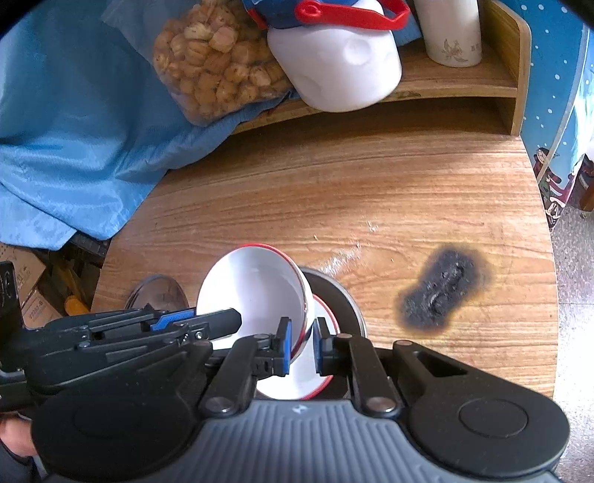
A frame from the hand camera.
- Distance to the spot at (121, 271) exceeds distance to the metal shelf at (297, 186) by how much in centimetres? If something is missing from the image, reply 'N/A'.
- N/A
